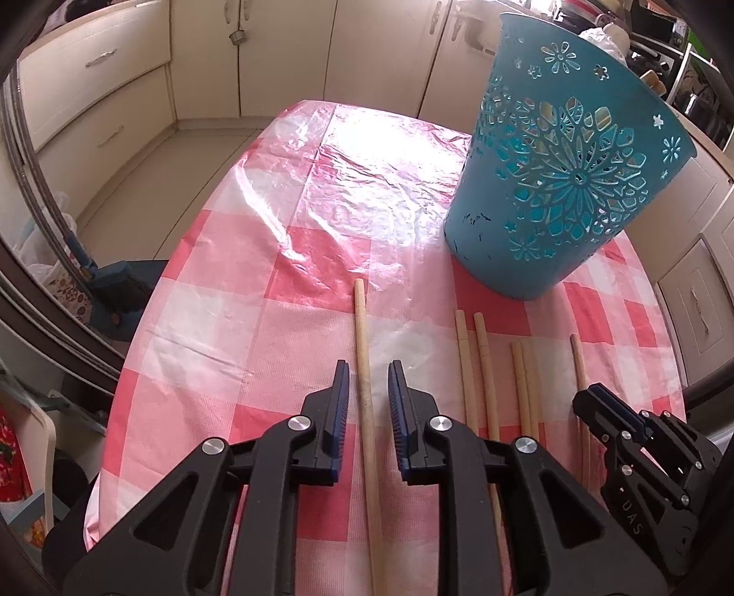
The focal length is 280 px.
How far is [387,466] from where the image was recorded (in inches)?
4.31

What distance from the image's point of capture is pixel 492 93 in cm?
10.8

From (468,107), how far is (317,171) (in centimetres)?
97.8

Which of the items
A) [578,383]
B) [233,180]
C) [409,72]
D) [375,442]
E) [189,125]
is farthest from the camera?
[189,125]

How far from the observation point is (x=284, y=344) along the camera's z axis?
13.2 cm

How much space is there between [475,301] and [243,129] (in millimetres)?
1298

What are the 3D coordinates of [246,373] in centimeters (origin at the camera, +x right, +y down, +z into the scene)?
(-5.5, 3.5, 12.1)

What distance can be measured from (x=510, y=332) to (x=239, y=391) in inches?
6.20

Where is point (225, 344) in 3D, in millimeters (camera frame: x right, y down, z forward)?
(-68, 23, 126)

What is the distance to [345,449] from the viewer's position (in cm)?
11.1

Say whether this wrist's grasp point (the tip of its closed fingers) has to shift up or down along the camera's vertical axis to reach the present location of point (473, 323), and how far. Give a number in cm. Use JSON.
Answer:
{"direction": "up", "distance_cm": 1.9}

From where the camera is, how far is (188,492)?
4.8 centimetres

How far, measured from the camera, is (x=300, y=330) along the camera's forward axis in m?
0.138

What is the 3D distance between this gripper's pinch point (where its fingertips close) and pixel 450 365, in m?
0.047

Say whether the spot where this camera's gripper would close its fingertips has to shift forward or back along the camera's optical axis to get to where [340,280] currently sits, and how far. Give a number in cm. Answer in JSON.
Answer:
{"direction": "forward", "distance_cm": 2.8}

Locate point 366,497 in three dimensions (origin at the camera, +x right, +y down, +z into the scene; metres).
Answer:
(0.001, 0.086, 0.100)

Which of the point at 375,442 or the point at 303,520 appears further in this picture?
the point at 375,442

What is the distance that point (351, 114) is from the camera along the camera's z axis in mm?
278

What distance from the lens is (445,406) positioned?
5.10 inches

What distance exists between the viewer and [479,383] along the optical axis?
140mm

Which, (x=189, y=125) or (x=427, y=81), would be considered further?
(x=189, y=125)

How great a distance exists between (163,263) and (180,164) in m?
0.536

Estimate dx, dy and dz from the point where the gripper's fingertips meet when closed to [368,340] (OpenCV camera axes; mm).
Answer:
(2, -13, 12)

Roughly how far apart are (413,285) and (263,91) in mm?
1165

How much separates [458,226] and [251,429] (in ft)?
0.545

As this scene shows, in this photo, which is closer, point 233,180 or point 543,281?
point 543,281

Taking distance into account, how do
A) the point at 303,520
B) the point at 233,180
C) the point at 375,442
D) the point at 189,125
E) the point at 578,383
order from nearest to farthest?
the point at 303,520, the point at 375,442, the point at 578,383, the point at 233,180, the point at 189,125
